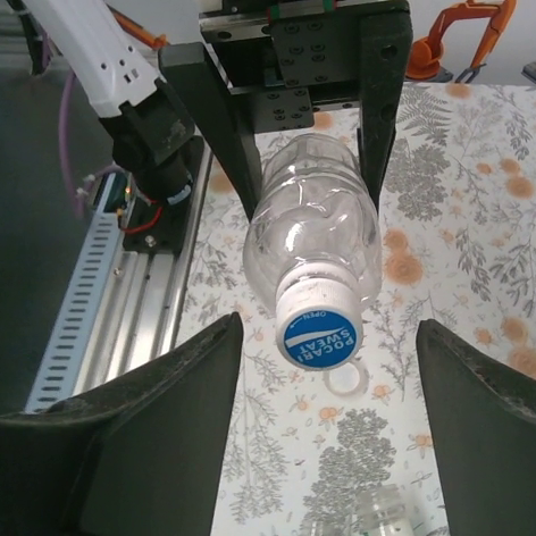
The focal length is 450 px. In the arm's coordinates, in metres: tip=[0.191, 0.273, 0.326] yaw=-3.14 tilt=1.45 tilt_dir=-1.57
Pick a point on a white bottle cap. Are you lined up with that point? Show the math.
White bottle cap: at (320, 334)
Spot straight below the gripper: (328, 328)
Offset right in the image ≈ -0.003 m
Offset up in the image ≈ -0.003 m
Image right, in the arm's axes = (cos(yaw), sin(yaw)) = (cos(-3.14), sin(-3.14)) = (-1.000, -0.002)
Image up, in the arm's axes = (-sin(yaw), cos(yaw)) = (0.002, -1.000)
Move = offset right × image right + offset up × image up = -0.003 × (-1.000, -0.002) + (-0.003) × (0.002, -1.000) = (0.003, 0.003) m
Goal = tip + move = (0.191, 0.273) + (0.003, 0.003) = (0.194, 0.276) m
Length of the move = √(0.003² + 0.003²) = 0.004 m
Lined up (within 0.02 m)? 0.004 < 0.02, so yes
